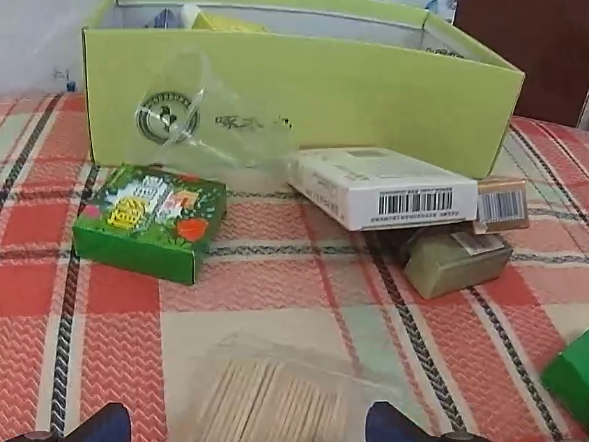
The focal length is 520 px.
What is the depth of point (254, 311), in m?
0.227
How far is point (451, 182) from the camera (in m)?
0.211
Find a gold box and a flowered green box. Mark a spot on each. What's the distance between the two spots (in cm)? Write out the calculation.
Gold box: at (502, 203), depth ≈ 22.3 cm
Flowered green box: at (150, 224), depth ≈ 23.4 cm
Difference in the image plane ≈ 16.6 cm
Depth difference = 23.4 - 22.3 = 1.1 cm
Straight-line distance = sqrt(difference in the image plane^2 + depth difference^2) = sqrt(16.6^2 + 1.1^2) = 16.6 cm
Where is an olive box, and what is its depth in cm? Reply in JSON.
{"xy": [457, 258], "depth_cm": 23.6}
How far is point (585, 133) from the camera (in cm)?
46.0
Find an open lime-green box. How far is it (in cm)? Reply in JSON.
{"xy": [304, 91], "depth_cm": 28.0}
